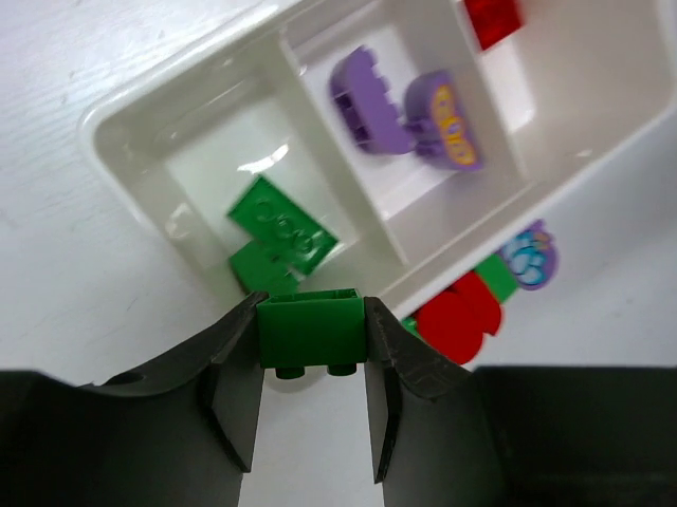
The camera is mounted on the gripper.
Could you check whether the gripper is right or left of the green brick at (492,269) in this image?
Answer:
left
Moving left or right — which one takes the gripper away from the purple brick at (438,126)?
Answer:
left
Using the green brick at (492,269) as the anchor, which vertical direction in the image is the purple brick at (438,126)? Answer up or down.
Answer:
up
